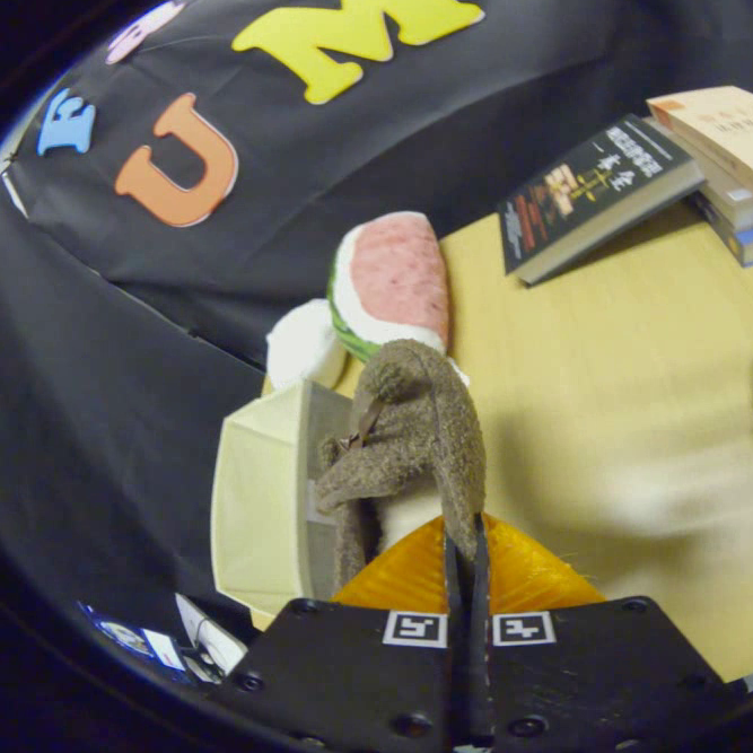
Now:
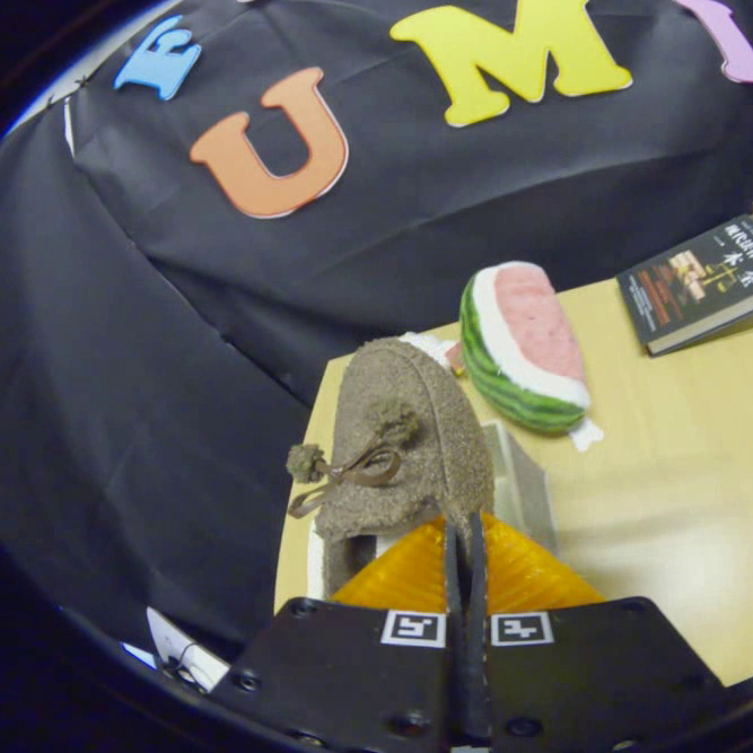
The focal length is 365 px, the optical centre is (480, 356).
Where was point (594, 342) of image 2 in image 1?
[474, 282]
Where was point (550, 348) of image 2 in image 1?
[388, 296]
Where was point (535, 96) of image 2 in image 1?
[385, 55]
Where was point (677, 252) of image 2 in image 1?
[554, 167]
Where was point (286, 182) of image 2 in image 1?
[195, 191]
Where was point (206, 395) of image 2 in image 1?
[186, 387]
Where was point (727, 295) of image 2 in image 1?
[597, 203]
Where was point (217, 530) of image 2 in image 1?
hidden
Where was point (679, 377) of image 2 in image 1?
[559, 307]
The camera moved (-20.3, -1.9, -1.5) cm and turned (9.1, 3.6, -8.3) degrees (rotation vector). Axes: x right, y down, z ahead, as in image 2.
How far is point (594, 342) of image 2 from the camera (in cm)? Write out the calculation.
Same point in image 1: (474, 282)
Lens distortion: too large to triangulate
Depth by eye ≈ 54.7 cm
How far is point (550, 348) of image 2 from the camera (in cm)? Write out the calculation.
Same point in image 1: (388, 296)
Lens distortion: too large to triangulate
Depth by eye ≈ 42.4 cm
